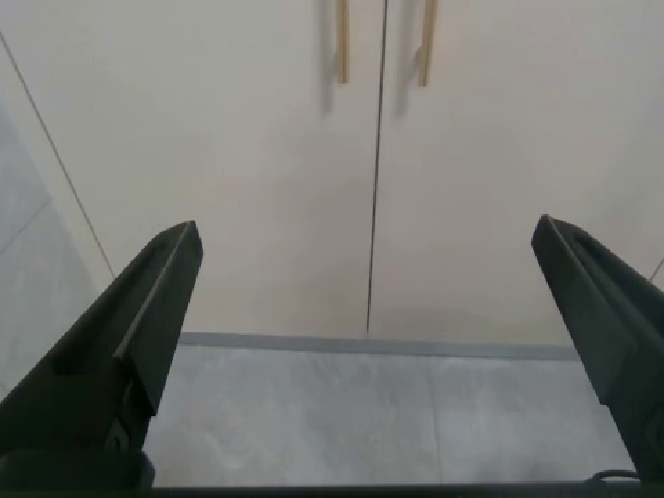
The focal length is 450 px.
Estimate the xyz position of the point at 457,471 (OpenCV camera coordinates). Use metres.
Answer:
(0.187, 0.330, 0.667)

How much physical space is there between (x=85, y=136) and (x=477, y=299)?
48.1cm

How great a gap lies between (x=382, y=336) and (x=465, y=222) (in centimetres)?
22.9

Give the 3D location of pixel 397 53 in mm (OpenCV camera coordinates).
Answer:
(55, -164, 380)

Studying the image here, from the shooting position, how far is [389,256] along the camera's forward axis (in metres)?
0.531

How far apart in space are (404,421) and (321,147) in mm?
479

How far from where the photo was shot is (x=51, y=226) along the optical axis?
1.659 feet

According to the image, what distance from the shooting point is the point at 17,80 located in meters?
0.422

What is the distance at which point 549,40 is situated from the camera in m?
0.367

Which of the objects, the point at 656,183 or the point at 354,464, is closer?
the point at 656,183

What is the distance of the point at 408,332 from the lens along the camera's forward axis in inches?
24.61

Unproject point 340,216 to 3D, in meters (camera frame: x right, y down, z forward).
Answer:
(0.010, -0.036, 0.497)

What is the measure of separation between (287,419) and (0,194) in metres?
0.499

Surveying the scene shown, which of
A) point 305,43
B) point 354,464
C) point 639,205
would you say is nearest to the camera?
point 305,43

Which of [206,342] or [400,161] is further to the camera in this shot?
[206,342]

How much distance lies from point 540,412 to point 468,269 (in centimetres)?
34.4

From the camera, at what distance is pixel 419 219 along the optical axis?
494 mm

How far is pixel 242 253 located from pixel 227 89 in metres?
0.199

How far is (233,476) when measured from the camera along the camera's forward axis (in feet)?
2.225

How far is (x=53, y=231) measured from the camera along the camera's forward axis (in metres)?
0.509

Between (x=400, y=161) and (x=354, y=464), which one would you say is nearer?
(x=400, y=161)

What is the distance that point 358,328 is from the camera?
635 millimetres

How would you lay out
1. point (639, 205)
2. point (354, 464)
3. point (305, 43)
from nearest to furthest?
point (305, 43) < point (639, 205) < point (354, 464)
